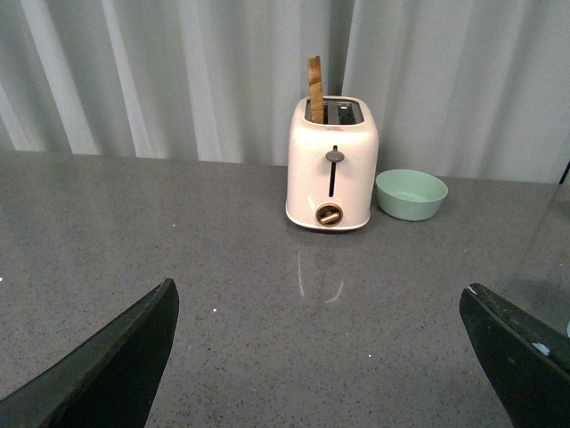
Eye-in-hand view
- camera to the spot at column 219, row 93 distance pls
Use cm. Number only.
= 70.0
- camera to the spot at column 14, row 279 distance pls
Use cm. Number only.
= 46.4
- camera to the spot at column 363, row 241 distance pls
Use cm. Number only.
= 54.7
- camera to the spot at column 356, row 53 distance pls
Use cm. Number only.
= 62.2
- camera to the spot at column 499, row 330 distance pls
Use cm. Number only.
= 8.3
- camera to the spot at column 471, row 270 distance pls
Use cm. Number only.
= 49.2
